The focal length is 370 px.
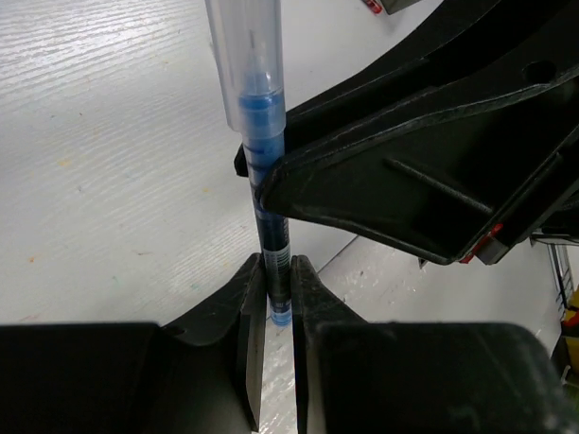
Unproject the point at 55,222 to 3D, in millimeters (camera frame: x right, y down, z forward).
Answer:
(-165, 4, 260)

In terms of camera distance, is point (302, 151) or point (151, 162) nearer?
point (302, 151)

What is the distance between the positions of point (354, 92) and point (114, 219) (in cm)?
23.6

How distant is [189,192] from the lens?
32.1cm

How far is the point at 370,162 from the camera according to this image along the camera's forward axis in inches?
3.93

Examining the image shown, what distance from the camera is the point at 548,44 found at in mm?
100

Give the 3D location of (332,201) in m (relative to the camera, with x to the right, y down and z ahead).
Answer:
(0.012, -0.004, 0.103)

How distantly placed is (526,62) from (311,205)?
0.072 m

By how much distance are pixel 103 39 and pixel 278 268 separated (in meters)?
0.255

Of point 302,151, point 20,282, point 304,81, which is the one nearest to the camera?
point 302,151

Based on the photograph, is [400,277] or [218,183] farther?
[400,277]

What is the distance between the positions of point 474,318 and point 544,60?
63.3 centimetres

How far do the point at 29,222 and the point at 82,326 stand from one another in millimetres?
267

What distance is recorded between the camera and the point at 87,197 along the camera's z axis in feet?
0.895

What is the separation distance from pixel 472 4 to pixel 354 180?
7.4 centimetres

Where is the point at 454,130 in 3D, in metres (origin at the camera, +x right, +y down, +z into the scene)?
(0.048, -0.025, 0.107)

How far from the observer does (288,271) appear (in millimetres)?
129

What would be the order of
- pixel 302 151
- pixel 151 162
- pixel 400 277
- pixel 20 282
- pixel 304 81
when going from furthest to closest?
pixel 400 277
pixel 304 81
pixel 151 162
pixel 20 282
pixel 302 151

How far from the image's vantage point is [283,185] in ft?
0.306

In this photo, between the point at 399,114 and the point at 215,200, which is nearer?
the point at 399,114

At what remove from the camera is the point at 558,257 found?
0.885 metres

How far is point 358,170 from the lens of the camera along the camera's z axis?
10.0 cm

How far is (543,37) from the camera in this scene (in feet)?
0.335
